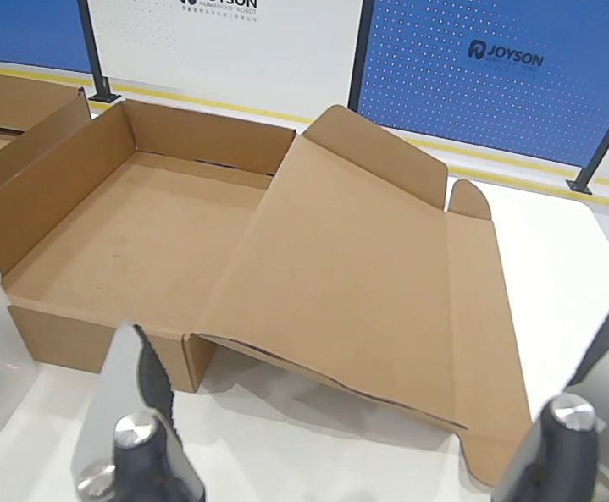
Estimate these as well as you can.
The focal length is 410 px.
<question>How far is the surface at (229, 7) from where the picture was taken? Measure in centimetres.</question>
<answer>Around 229.3 cm.</answer>
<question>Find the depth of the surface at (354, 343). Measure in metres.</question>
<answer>Looks like 0.304 m.</answer>
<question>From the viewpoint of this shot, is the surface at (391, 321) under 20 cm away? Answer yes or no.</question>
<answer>No.</answer>
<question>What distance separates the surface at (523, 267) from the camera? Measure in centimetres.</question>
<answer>Roughly 44.7 cm from the viewpoint.</answer>
